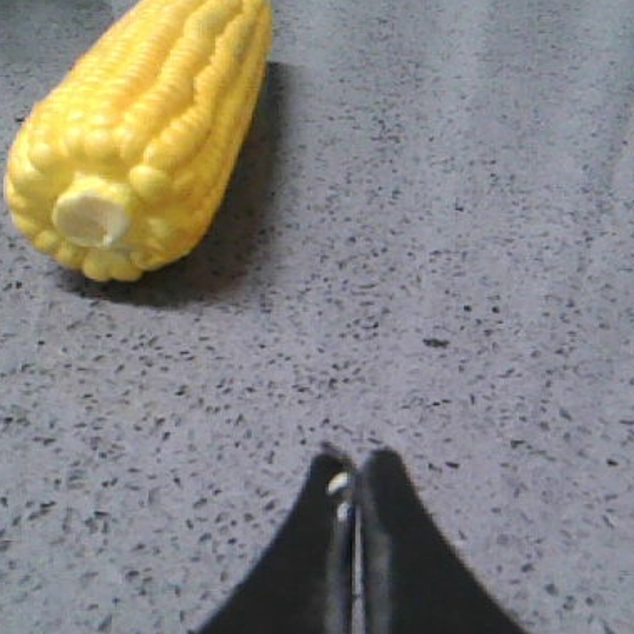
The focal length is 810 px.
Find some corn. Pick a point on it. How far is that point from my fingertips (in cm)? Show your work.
Where the fingertips would meet: pixel (363, 508), depth ≈ 11.7 cm
Corn: pixel (120, 162), depth ≈ 18.1 cm
Forward = object depth - fingertip depth = 18.1 - 11.7 = 6.4 cm
Right of the fingertips ≈ -5.3 cm
Down from the fingertips ≈ -5.9 cm
Distance = √(forward² + right² + down²) = √(6.4² + (-5.3)² + (-5.9)²) = 10.2 cm
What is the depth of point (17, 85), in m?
0.294
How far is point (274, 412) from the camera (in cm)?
18.1
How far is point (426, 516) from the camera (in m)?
0.094
